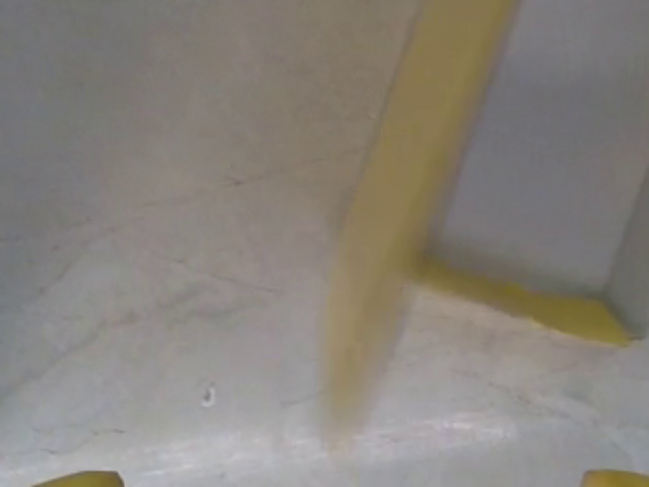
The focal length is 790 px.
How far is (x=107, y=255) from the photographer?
12.59 inches

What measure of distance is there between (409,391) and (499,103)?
13.5 cm

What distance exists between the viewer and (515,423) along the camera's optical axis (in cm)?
37.1

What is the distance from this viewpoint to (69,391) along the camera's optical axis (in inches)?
12.84

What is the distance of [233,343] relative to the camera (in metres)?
0.336

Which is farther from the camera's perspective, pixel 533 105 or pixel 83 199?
pixel 533 105

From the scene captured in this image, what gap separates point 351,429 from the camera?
35.5 cm

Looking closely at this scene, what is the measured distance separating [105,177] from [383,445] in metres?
0.170

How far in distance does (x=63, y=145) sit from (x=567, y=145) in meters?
0.217

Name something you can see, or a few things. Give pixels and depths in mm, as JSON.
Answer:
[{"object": "box", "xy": [569, 115], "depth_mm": 350}]

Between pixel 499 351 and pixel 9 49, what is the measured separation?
0.244 meters

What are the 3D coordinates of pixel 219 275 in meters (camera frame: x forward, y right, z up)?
(0.330, -0.044, -0.013)

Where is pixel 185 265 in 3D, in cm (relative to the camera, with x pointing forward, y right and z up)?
(32.7, -5.7, -0.9)

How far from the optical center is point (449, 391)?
1.186 feet

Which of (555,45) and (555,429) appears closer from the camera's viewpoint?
(555,45)

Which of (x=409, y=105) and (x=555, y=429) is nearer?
(x=409, y=105)

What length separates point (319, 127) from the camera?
328 mm

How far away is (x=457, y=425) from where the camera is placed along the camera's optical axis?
0.365 m
